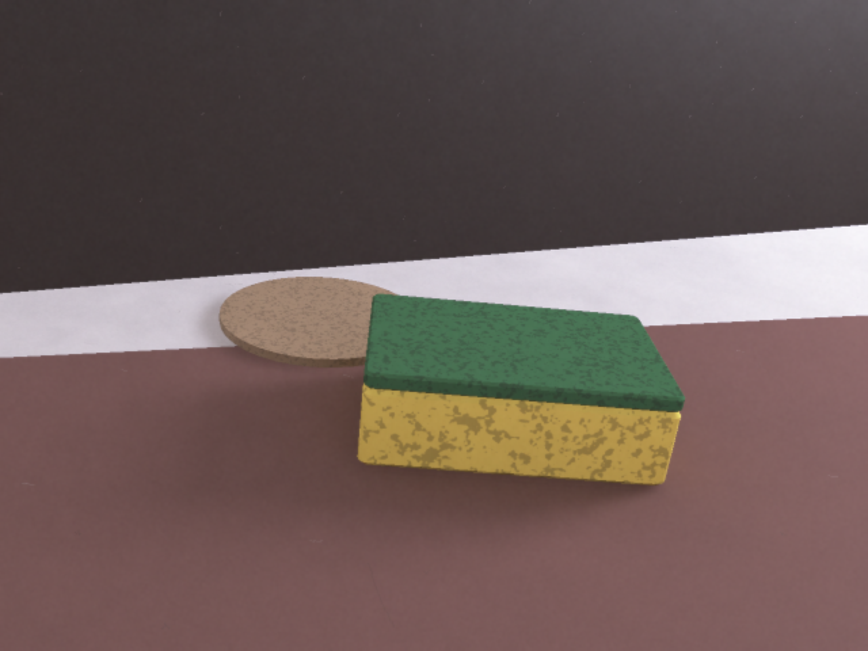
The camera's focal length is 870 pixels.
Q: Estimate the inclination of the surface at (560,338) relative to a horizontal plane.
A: 0 degrees
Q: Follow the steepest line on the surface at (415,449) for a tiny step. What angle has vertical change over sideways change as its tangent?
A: 90 degrees
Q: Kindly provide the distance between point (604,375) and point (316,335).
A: 13.8 cm
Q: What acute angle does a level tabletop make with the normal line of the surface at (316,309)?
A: 90 degrees
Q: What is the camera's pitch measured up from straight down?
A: 66 degrees
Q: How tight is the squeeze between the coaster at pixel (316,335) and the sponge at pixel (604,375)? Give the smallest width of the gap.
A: 0.8 cm
